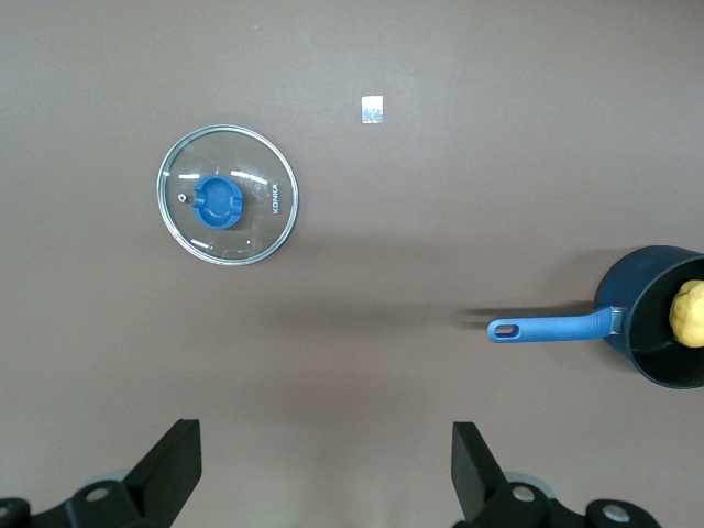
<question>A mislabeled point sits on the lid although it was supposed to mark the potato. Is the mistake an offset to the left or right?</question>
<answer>left</answer>
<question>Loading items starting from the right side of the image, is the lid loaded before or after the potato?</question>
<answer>after</answer>
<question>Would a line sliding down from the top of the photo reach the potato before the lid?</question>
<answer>no</answer>
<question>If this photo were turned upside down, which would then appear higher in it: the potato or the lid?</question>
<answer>the potato</answer>
